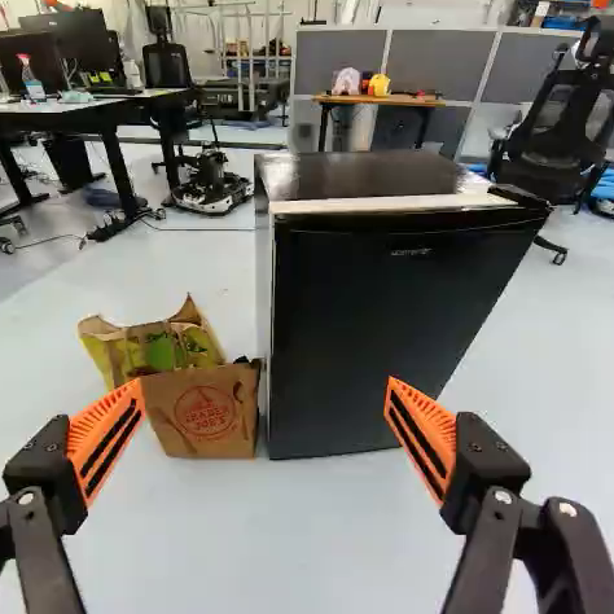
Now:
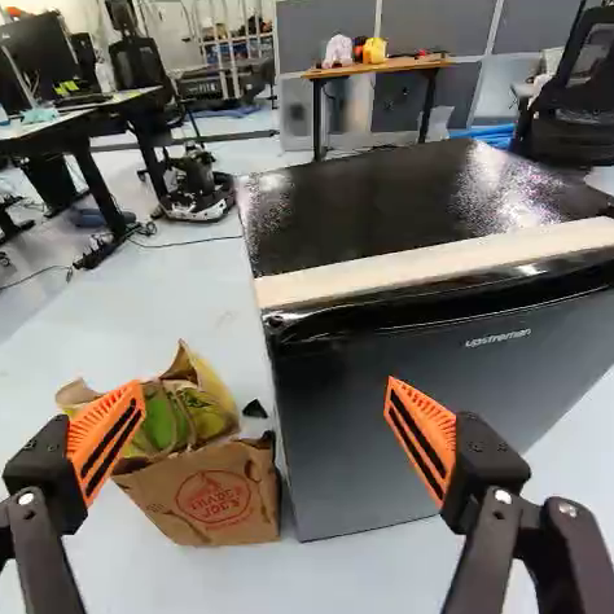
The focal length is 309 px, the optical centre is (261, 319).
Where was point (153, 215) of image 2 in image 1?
[164, 203]
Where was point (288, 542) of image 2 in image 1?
[260, 459]
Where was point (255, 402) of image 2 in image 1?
[243, 359]
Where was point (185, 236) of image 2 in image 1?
[192, 224]
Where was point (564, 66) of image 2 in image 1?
[529, 117]
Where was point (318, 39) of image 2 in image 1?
[330, 69]
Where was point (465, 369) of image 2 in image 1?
[393, 279]
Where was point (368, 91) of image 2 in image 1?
[370, 120]
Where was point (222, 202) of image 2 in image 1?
[229, 199]
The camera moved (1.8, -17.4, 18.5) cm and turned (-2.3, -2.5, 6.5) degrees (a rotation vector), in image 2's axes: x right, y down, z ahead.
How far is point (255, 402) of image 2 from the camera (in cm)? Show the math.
In image 1: (243, 359)
Lens distortion: small
Without the rotation = (243, 359) rotated by (2.3, 2.5, -6.5) degrees = (260, 347)
Parallax in y = 347 − 402 = -55 px
Pixels from centre = 347 − 319 = 28 px
Depth = (focal length × move down − pixels from centre × move ahead) / parallax = (309 × (-17.4) − 28 × 18.5) / (-55) = (-5376.6 − 518) / (-55) = -5894.6 / (-55) = 107.2 cm
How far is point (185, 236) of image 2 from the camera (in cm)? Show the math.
In image 1: (192, 224)
Lens distortion: small
Without the rotation = (192, 224) rotated by (2.3, 2.5, -6.5) degrees = (194, 219)
Parallax in y = 219 − 236 = -17 px
Pixels from centre = 219 − 319 = -100 px
Depth = (focal length × move down − pixels from centre × move ahead) / parallax = (309 × (-17.4) − (-100) × 18.5) / (-17) = (-5376.6 − (-1850)) / (-17) = -3526.6 / (-17) = 207.4 cm
